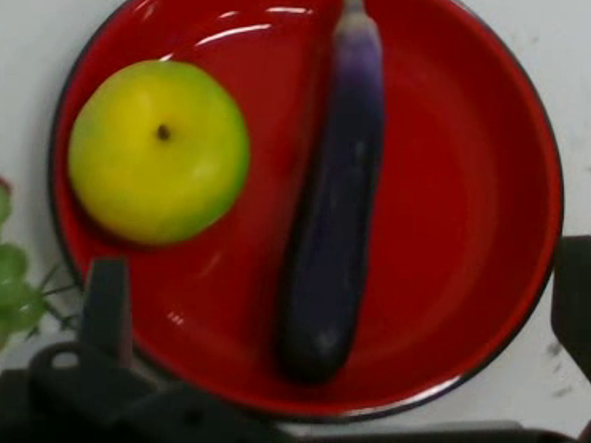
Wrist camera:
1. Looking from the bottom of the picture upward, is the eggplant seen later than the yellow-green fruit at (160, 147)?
no
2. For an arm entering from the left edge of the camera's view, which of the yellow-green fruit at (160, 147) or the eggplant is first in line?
the yellow-green fruit
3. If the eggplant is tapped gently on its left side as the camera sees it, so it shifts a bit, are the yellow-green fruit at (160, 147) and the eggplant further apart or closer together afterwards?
further apart
